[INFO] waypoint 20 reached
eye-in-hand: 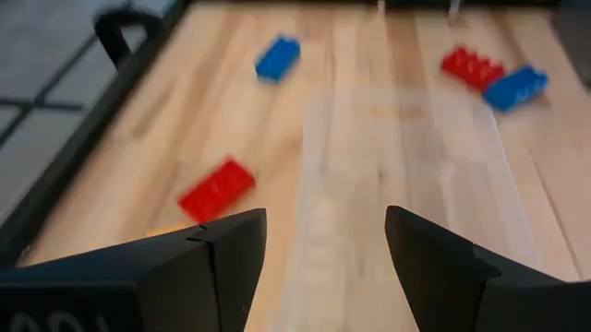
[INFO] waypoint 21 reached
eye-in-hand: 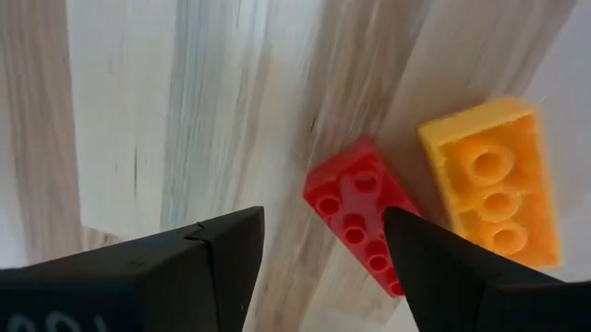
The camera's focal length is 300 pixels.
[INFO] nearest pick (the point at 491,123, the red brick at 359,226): The point at 491,123.
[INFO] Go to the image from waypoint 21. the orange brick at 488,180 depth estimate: 0.095 metres.
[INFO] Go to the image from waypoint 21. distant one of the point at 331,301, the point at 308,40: The point at 331,301.
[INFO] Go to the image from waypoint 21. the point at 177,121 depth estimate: 0.124 metres.
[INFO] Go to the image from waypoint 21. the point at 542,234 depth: 0.104 metres.
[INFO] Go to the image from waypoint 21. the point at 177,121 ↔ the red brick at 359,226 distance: 0.085 metres.
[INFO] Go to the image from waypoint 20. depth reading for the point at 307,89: 0.362 metres.
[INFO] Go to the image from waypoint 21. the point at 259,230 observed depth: 0.096 metres.
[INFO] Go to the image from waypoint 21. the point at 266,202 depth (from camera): 0.135 metres.
